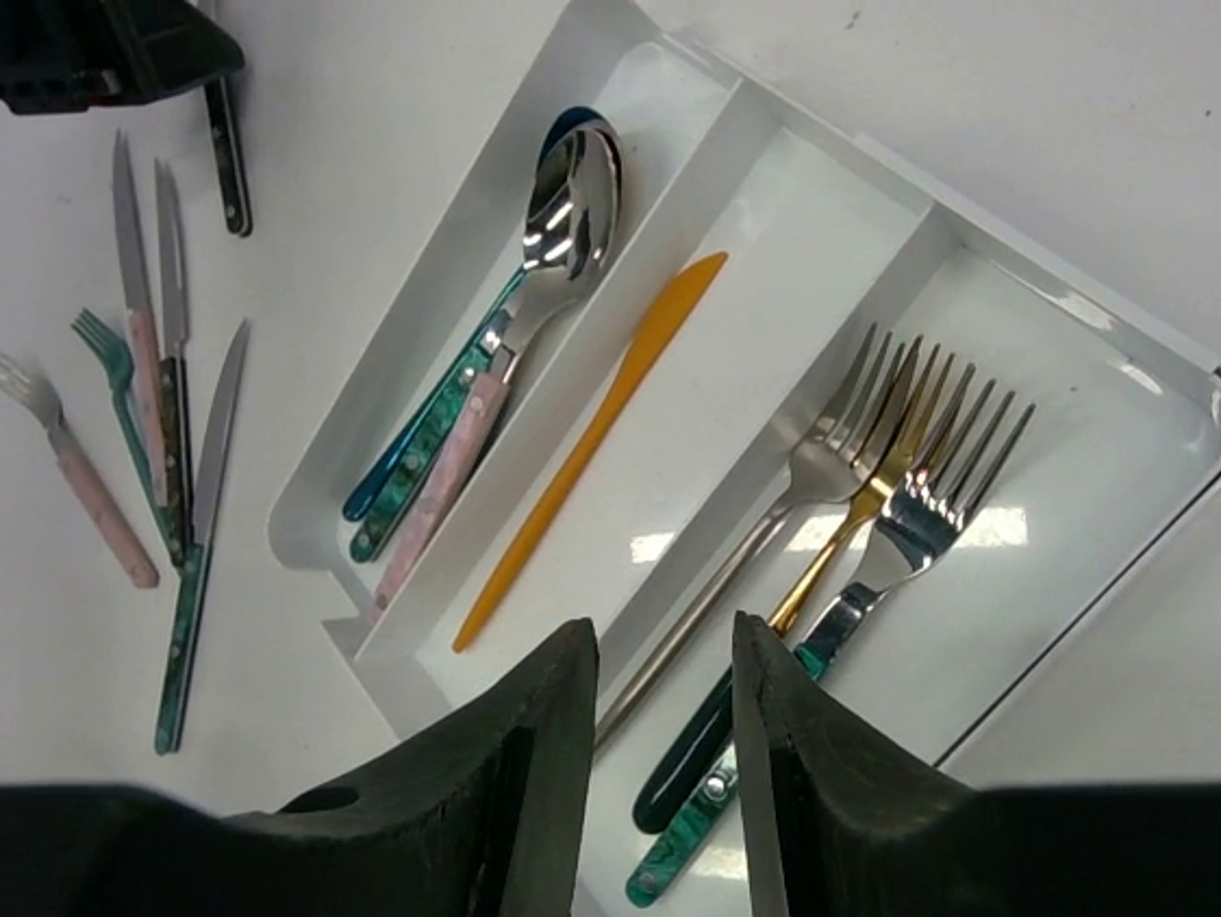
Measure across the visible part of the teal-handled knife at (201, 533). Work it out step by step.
Real size ~ 22.1 cm
Edge pixels: (165, 752), (233, 340)
Apparent size = sqrt((233 - 165)**2 + (752 - 340)**2) = 418 px
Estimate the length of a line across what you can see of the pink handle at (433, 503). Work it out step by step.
Real size ~ 11.4 cm
Edge pixels: (373, 622), (497, 378)
Apparent size = sqrt((497 - 373)**2 + (622 - 378)**2) = 274 px
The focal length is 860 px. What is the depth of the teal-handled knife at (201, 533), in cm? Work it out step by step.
Distance from the camera = focal length * real size / apparent size = 860 * 22.1 / 418 = 45.5 cm
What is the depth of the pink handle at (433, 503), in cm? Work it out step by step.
Distance from the camera = focal length * real size / apparent size = 860 * 11.4 / 274 = 35.8 cm
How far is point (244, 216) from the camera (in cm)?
43.9
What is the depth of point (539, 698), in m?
0.104
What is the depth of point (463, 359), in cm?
34.4
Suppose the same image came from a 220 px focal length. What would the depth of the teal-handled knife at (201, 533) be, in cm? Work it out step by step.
Distance from the camera = focal length * real size / apparent size = 220 * 22.1 / 418 = 11.6 cm
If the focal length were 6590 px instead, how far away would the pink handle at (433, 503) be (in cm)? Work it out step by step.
Distance from the camera = focal length * real size / apparent size = 6590 * 11.4 / 274 = 274.2 cm
